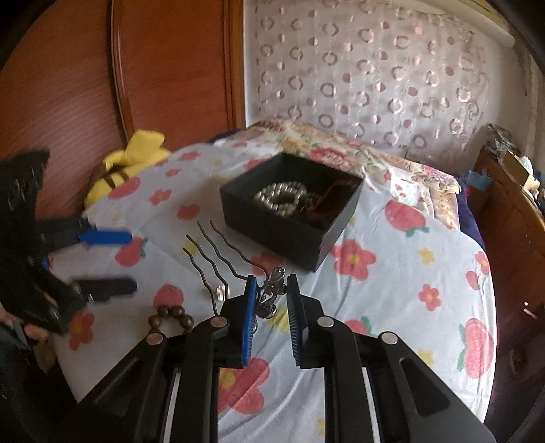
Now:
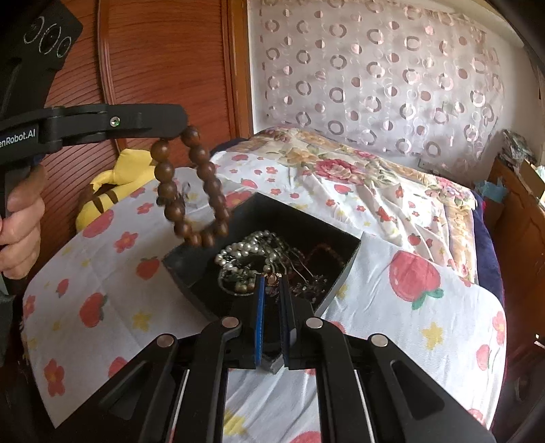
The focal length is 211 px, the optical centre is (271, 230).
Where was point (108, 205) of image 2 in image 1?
[119, 181]
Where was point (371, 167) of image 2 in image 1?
[360, 155]
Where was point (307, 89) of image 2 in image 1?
[298, 84]
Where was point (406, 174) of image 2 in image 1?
[393, 162]
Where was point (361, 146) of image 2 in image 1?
[350, 138]
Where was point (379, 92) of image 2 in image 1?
[369, 88]
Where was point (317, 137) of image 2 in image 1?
[310, 128]
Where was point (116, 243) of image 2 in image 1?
[149, 199]
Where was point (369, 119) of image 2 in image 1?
[358, 112]
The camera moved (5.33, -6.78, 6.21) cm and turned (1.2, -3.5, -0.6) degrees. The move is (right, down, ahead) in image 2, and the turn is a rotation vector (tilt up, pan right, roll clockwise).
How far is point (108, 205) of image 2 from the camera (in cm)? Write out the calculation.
In image 1: (119, 181)
Lens distortion: too large to triangulate
Estimated depth ~ 49.8 cm
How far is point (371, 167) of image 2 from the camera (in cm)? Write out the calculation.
In image 1: (360, 155)
Lens distortion: too large to triangulate
Estimated depth ~ 96.7 cm
